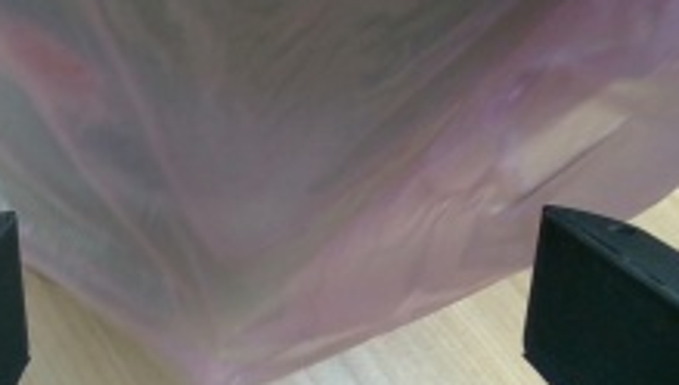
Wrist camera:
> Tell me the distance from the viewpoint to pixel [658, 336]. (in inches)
Approximately 3.1 in.
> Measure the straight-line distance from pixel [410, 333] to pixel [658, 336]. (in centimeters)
It comes to 17.7 cm.
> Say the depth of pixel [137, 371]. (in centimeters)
That's 20.3 cm.
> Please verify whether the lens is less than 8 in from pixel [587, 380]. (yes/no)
Yes.
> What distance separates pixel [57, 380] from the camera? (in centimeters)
Roughly 19.0 cm.
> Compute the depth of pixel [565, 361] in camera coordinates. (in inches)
Around 3.7 in.
